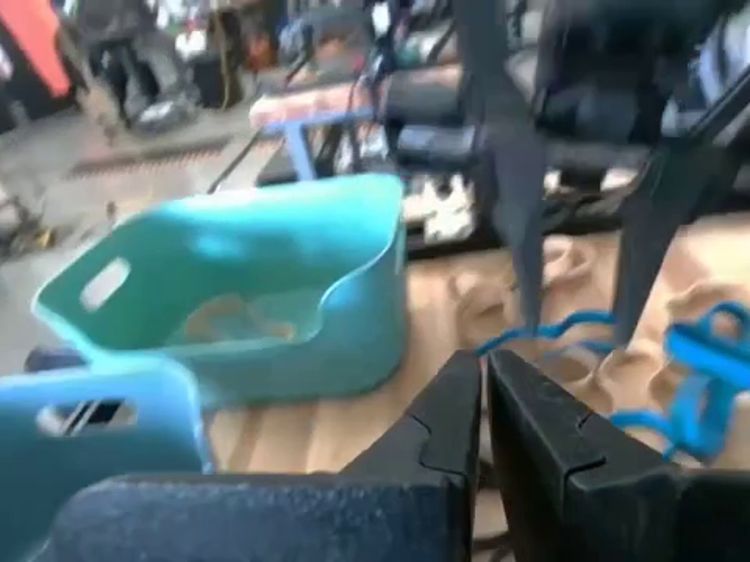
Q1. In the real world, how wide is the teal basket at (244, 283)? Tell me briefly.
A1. Around 0.260 metres, I'd say.

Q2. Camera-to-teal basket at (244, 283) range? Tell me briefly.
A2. Approximately 0.534 metres.

